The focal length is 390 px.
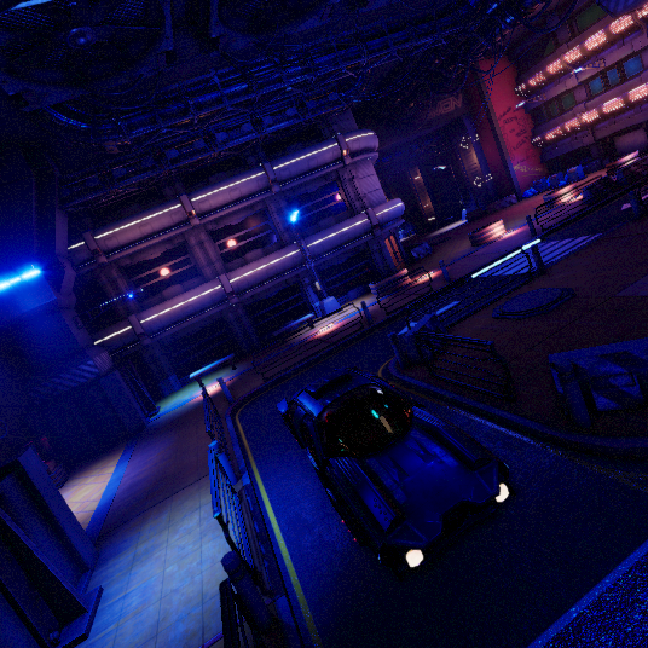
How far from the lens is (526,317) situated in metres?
10.5

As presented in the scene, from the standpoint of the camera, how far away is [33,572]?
6.19 meters

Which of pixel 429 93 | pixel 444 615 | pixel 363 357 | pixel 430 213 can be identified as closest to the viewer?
pixel 444 615

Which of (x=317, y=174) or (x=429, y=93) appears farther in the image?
(x=429, y=93)

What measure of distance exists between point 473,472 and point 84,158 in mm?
22231

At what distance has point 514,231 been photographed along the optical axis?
908 inches

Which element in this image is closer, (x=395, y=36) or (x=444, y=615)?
(x=444, y=615)

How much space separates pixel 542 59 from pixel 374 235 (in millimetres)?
24282

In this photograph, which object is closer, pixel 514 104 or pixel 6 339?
pixel 6 339

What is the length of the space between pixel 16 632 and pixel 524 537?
285 inches

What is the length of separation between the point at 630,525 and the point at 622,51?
36.1 meters

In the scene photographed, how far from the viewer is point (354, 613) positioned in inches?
190

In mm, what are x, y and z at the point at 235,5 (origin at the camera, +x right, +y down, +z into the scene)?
(-2792, -9977, 11995)

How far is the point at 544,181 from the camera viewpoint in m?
34.7

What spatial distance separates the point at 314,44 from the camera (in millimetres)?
15030

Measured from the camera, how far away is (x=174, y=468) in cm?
1109

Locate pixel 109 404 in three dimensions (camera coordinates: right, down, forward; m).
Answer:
(-9.16, 3.43, 16.30)

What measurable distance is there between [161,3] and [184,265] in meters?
13.2

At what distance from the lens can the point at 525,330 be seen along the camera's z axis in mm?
9869

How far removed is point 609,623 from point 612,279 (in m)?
9.40

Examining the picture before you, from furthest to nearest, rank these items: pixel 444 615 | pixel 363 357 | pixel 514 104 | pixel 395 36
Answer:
pixel 514 104, pixel 395 36, pixel 363 357, pixel 444 615

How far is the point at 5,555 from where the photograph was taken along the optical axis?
5946 millimetres

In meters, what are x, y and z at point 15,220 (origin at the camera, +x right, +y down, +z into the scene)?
(-12.36, -4.13, 15.17)
